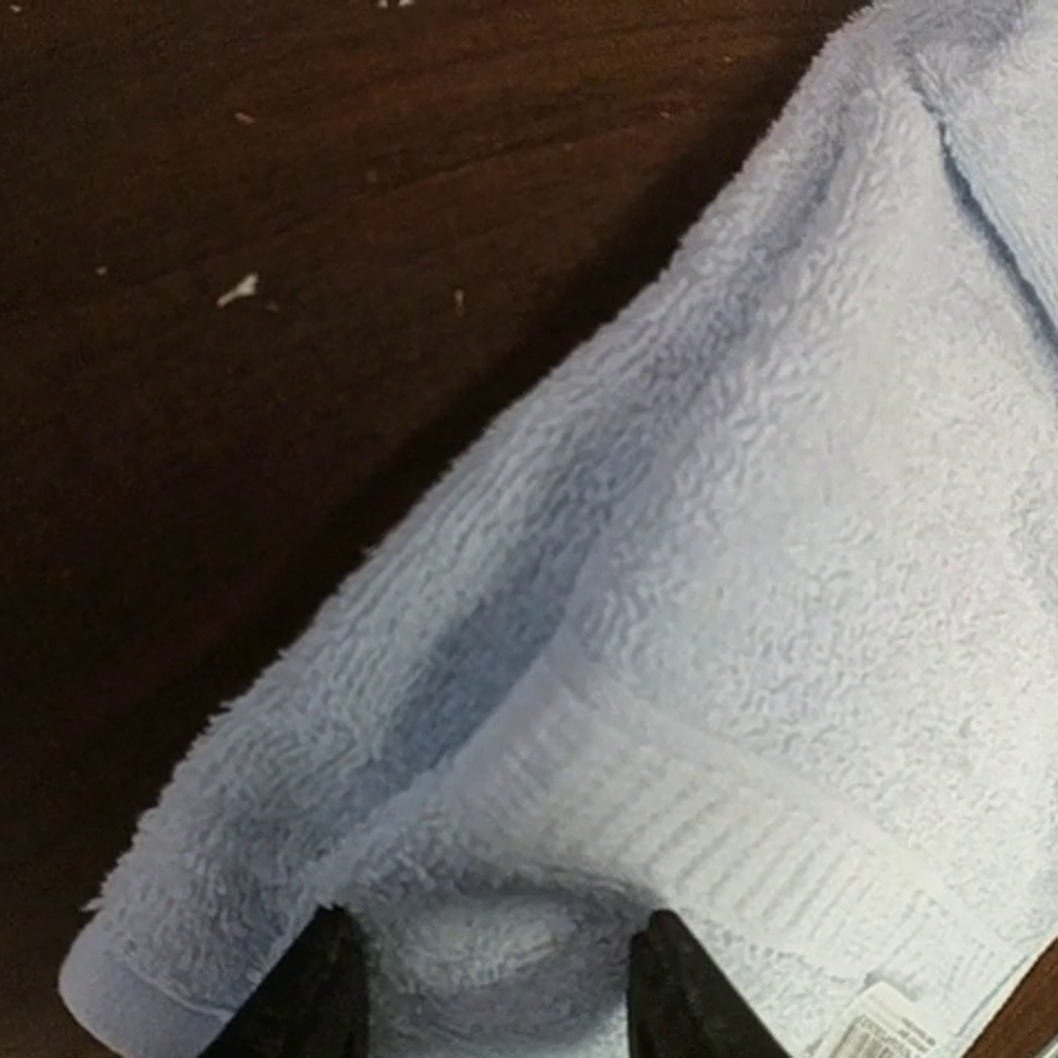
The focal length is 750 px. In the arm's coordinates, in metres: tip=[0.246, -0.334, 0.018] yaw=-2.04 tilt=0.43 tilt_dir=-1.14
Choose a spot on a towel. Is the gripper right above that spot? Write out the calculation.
Towel: at (775, 637)
Spot straight below the gripper: (497, 947)
Error right in the image: about 0.036 m
Error up in the image: about 0.043 m
Image right, in the arm's axes = (cos(yaw), sin(yaw)) = (cos(-2.04), sin(-2.04)) = (-0.452, -0.892)
Image up, in the arm's axes = (-sin(yaw), cos(yaw)) = (0.892, -0.452)
Move = error right * image right + error up * image up = 0.036 * (-0.452, -0.892) + 0.043 * (0.892, -0.452) = (0.022, -0.052) m
Target = tip + move = (0.246, -0.334) + (0.022, -0.052) = (0.268, -0.386) m
Distance to move = sqrt(0.022^2 + (-0.052)^2) = 0.056 m
Lined up (within 0.02 m)? 0.056 >= 0.02, so no
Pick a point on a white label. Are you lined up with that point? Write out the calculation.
White label: at (885, 1036)
Spot straight below the gripper: (497, 947)
Error right in the image: about 0.081 m
Error up in the image: about -0.044 m
Image right, in the arm's axes = (cos(yaw), sin(yaw)) = (cos(-2.04), sin(-2.04)) = (-0.452, -0.892)
Image up, in the arm's axes = (-sin(yaw), cos(yaw)) = (0.892, -0.452)
Move = error right * image right + error up * image up = 0.081 * (-0.452, -0.892) + (-0.044) * (0.892, -0.452) = (-0.076, -0.052) m
Target = tip + move = (0.246, -0.334) + (-0.076, -0.052) = (0.170, -0.386) m
Distance to move = sqrt((-0.076)^2 + (-0.052)^2) = 0.092 m
Lined up (within 0.02 m)? 0.092 >= 0.02, so no
